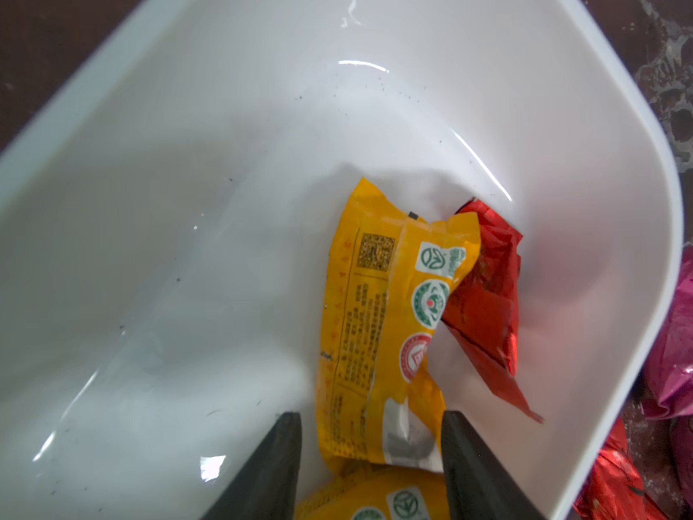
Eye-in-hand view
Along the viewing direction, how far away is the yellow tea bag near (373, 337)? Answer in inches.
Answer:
3.9 in.
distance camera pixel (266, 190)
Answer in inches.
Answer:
4.9 in.
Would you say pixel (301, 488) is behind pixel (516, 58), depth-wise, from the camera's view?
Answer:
Yes.
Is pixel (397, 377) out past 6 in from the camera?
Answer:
No.
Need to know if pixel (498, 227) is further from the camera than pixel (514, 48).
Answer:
Yes.
